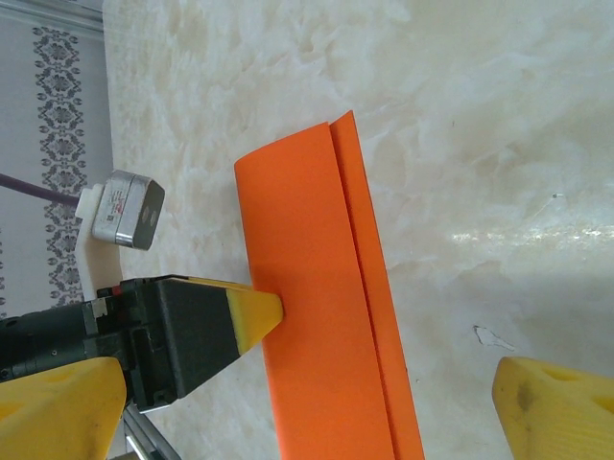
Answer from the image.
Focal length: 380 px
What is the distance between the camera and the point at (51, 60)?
683 mm.
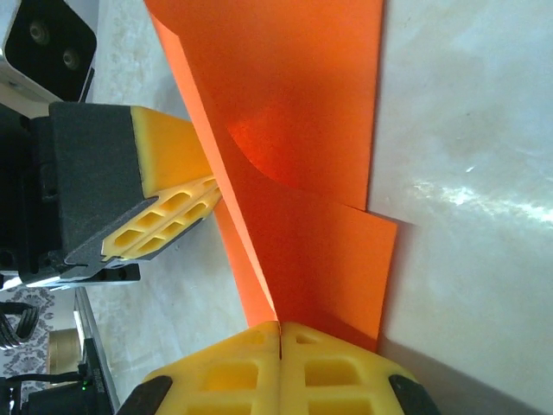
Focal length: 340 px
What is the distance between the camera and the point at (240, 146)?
106 mm.
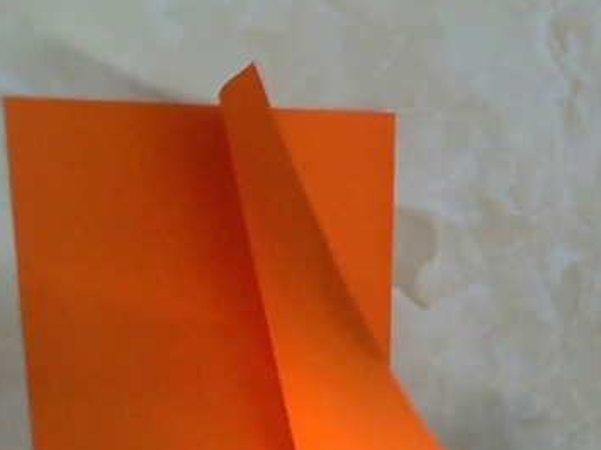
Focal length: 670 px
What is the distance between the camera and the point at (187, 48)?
143 mm.
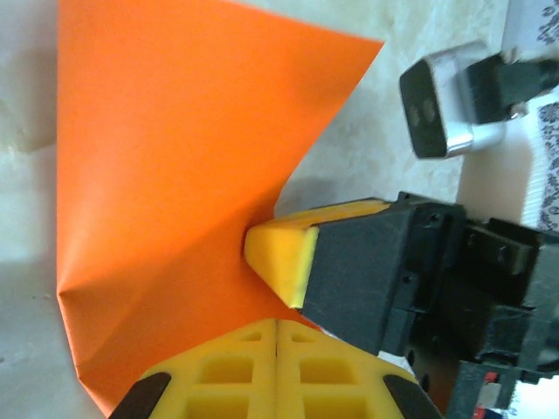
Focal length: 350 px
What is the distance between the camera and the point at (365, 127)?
226 mm.
